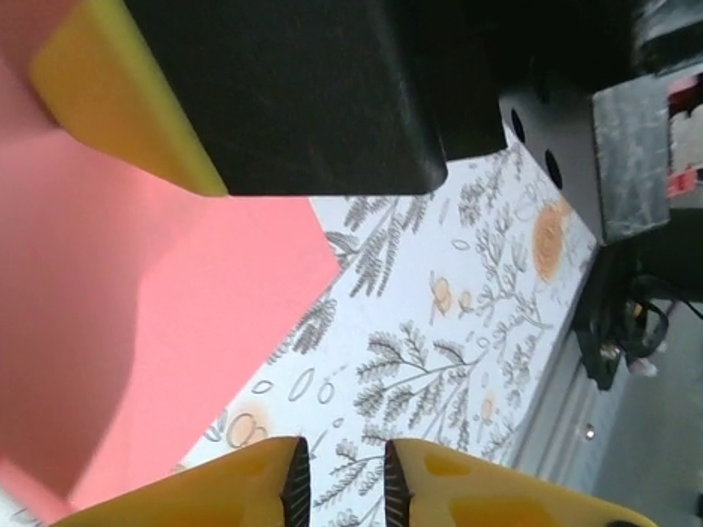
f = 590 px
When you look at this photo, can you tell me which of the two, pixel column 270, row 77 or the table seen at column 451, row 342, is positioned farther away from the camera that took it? The table seen at column 451, row 342.
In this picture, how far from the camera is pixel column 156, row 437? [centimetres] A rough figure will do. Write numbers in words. Thirteen centimetres.
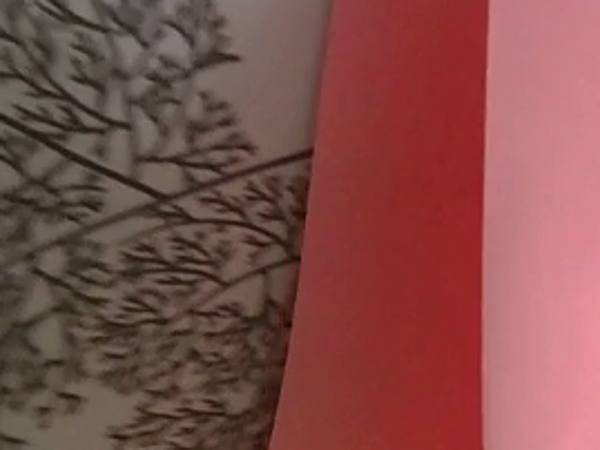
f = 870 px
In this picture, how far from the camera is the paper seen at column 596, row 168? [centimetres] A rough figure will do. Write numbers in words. Eleven centimetres.
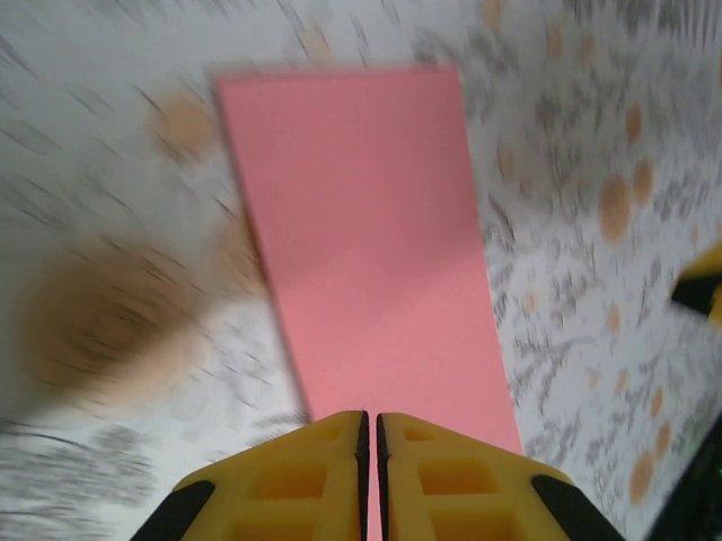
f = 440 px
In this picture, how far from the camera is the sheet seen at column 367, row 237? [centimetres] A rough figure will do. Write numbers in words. Fifteen centimetres.
